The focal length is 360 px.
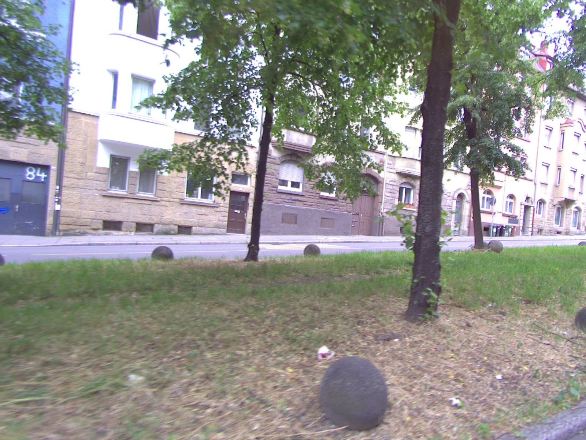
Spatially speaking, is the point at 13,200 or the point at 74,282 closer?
the point at 74,282

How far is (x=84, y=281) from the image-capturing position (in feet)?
16.8

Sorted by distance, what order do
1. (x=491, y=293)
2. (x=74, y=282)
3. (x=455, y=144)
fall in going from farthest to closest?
(x=455, y=144) → (x=491, y=293) → (x=74, y=282)

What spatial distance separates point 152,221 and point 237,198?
5.04 metres

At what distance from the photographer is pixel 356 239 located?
1893cm

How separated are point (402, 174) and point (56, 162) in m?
19.3

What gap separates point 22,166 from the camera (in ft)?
48.1

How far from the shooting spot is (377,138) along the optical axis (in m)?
8.45

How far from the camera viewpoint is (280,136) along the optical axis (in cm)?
891

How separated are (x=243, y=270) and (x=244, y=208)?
12.8m

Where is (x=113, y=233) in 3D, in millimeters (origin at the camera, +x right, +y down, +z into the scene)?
(-7543, 548, 15474)

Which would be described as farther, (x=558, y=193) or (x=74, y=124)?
(x=558, y=193)

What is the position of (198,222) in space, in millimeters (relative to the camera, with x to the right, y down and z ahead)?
(-4605, 105, 17864)

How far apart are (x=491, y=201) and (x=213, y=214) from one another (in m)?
20.1

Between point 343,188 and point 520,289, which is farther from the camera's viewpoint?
point 343,188

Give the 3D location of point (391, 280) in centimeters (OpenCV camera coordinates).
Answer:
(163, 96, 590)

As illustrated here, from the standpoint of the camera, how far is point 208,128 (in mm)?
7405

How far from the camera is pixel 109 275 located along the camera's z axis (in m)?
5.54

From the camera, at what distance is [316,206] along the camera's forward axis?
20.9 metres

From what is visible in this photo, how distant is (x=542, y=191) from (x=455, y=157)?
27.9 meters

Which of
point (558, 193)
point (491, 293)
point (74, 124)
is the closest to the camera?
point (491, 293)

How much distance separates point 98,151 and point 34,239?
439cm

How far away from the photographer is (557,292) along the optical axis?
5983 millimetres
